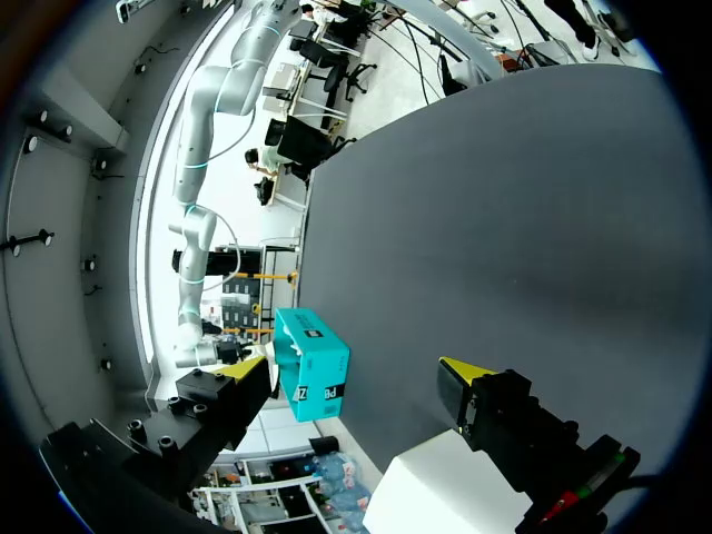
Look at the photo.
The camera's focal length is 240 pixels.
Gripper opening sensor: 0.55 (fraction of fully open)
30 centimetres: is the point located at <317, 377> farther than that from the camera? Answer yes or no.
yes
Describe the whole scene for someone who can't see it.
A fisheye view shows a gripper's two dark jaws with yellow tips reaching in from the bottom, near a large grey surface. A teal box sits at the edge of that surface and a white, box-like object is at the bottom. Beyond them are a white robot arm, desks with chairs, and shelving in a bright room.
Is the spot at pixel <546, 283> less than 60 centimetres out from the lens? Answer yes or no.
yes
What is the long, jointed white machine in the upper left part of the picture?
A robot arm
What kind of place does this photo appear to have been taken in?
It appears to be an indoor robotics lab or workshop with desks and equipment.
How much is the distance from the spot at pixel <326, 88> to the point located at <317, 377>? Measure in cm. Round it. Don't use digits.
three hundred thirteen centimetres
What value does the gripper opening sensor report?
0.55 of fully open
